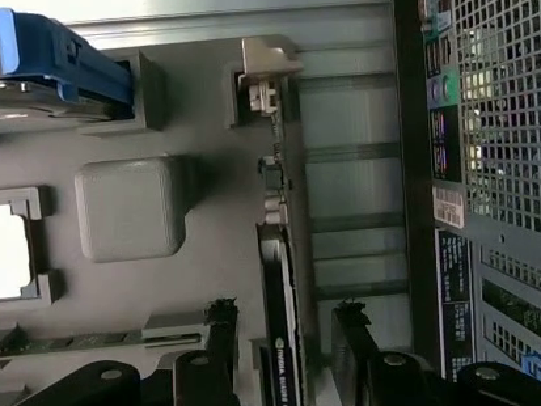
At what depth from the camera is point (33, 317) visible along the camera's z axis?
28.9 cm

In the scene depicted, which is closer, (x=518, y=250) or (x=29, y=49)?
(x=29, y=49)

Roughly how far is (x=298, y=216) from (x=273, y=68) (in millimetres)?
143

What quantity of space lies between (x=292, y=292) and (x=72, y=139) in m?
0.153

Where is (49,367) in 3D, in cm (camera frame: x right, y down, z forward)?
(-12.3, 9.1, 28.7)

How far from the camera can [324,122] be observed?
0.292 m

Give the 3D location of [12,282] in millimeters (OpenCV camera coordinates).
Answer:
(-137, 42, 272)

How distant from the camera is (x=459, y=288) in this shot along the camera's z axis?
287 mm

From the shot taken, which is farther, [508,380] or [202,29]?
[202,29]

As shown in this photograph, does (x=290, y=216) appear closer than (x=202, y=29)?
Yes

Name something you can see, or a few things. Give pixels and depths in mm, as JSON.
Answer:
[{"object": "gpu", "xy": [282, 354], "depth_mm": 220}, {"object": "parts tray", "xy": [199, 295], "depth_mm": 294}]

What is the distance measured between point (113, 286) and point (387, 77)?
19.4cm

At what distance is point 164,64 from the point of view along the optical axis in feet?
0.920

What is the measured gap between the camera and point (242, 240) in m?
0.292

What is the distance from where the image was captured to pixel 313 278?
0.300 m

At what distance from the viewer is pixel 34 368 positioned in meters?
0.288

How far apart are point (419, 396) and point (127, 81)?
0.632ft

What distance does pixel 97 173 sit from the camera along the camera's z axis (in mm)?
145
